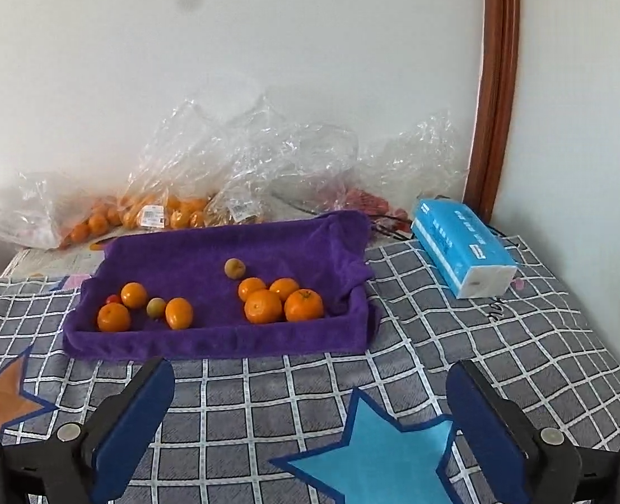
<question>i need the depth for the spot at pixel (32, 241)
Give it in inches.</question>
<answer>18.6 inches, roughly.</answer>
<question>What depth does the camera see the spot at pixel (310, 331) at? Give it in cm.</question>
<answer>Looks like 33.7 centimetres.</answer>
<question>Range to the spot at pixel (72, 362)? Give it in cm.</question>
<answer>31.4 centimetres, roughly.</answer>
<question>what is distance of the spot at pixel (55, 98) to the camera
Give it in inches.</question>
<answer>I'd say 19.2 inches.</answer>
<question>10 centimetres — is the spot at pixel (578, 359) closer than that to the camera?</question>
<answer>No</answer>
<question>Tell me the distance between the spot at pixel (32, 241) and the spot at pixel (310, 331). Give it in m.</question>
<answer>I'd say 0.524 metres.</answer>
